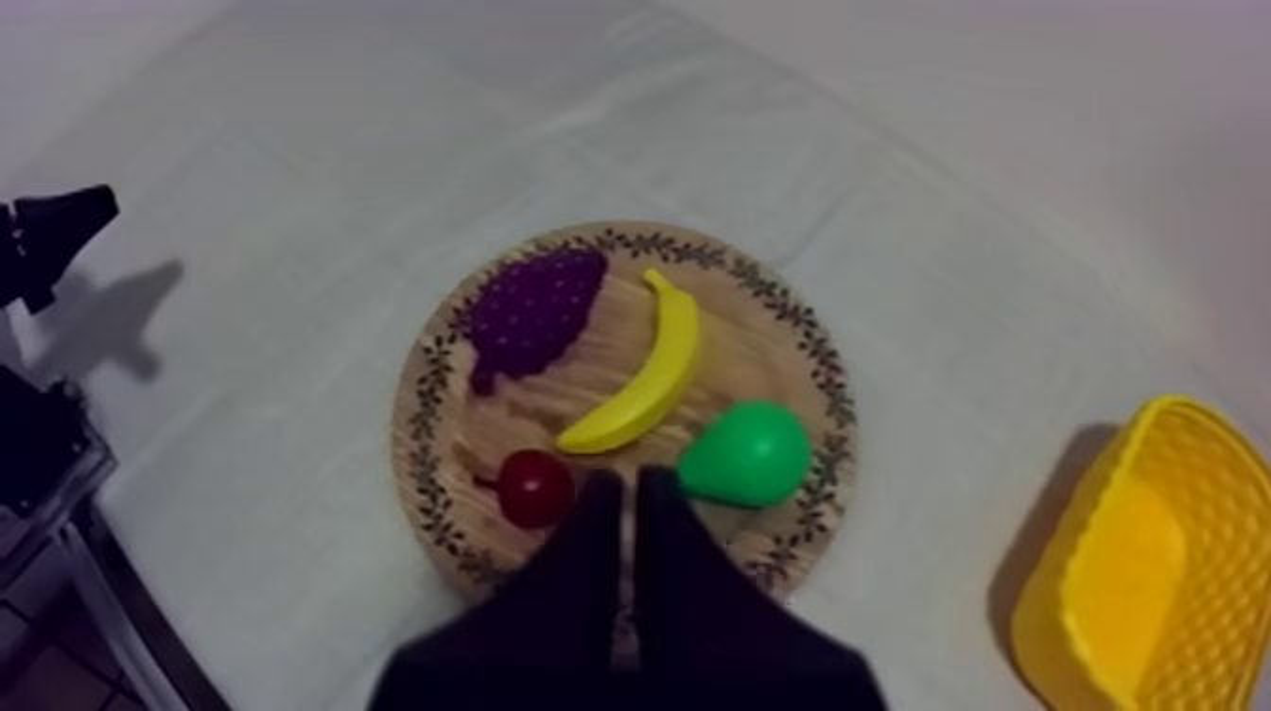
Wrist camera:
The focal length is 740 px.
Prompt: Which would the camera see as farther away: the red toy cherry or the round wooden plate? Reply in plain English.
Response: The round wooden plate is more distant.

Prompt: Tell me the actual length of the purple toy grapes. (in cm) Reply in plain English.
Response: My estimate is 12.0 cm.

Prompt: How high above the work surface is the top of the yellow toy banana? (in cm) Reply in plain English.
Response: It reaches 3.6 cm.

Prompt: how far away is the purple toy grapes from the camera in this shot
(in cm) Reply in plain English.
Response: Around 46.3 cm.

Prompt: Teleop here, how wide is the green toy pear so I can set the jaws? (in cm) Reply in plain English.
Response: Just about 6.9 cm.

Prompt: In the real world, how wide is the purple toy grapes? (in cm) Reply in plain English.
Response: Somewhere near 6.6 cm.

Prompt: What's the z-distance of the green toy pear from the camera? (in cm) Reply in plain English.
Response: 42.4 cm, roughly.

